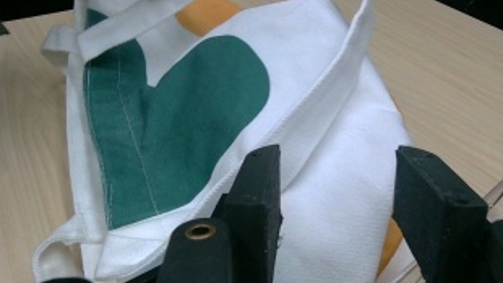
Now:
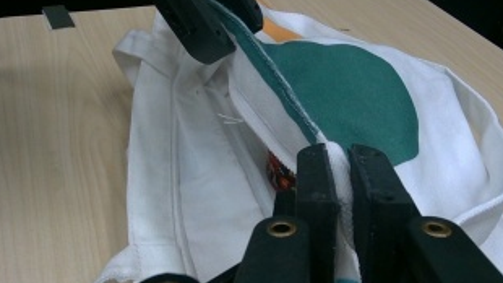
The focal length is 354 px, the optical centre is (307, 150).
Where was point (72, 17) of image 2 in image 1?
[5, 25]
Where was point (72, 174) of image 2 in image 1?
[16, 159]
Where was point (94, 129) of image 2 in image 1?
[36, 118]
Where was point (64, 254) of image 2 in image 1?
[12, 227]
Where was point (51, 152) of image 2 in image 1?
out of view
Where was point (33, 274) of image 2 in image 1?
out of view
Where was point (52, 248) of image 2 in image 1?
[0, 223]
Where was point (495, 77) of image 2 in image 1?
[431, 25]
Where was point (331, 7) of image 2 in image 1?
out of view
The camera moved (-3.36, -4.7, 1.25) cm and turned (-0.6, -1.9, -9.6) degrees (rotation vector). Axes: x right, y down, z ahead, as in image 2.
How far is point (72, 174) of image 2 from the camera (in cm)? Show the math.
Match in image 1: (16, 159)
Lens distortion: small
With the camera's turn undone = (16, 159) rotated by (0.6, 1.9, 9.6) degrees = (38, 109)
Disparity in y = 109 - 174 = -65 px
Pixels from centre = 109 - 150 = -41 px
Depth = (focal length × move down - pixels from centre × move ahead) / disparity = (354 × (-4.7) - (-41) × 1.25) / (-65) = (-1663.8 - (-51.25)) / (-65) = -1612.55 / (-65) = 24.8 cm
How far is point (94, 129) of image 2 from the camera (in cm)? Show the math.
Match in image 1: (36, 118)
Lens distortion: small
With the camera's turn undone = (36, 118) rotated by (0.6, 1.9, 9.6) degrees = (63, 72)
Disparity in y = 72 - 129 = -57 px
Pixels from centre = 72 - 150 = -78 px
Depth = (focal length × move down - pixels from centre × move ahead) / disparity = (354 × (-4.7) - (-78) × 1.25) / (-57) = (-1663.8 - (-97.5)) / (-57) = -1566.3 / (-57) = 27.5 cm
